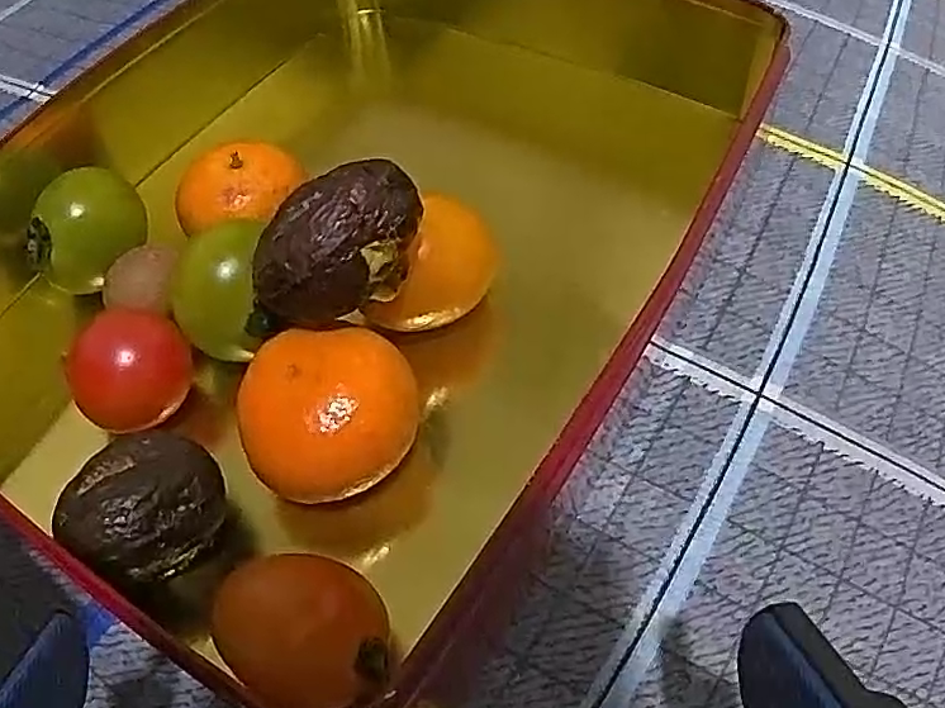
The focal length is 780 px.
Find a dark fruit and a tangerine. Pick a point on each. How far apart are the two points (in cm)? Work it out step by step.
Dark fruit: at (337, 241), depth ~ 15.1 cm
Tangerine: at (329, 412), depth ~ 15.5 cm
Difference across the image ~ 3.4 cm
Depth difference = 15.5 - 15.1 = 0.4 cm
Straight-line distance = sqrt(difference across the image**2 + depth difference**2) = sqrt(3.4**2 + 0.4**2) = 3.4 cm
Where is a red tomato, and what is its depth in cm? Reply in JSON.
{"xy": [133, 361], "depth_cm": 17.5}
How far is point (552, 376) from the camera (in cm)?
19.1
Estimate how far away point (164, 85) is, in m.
0.23
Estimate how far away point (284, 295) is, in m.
0.16
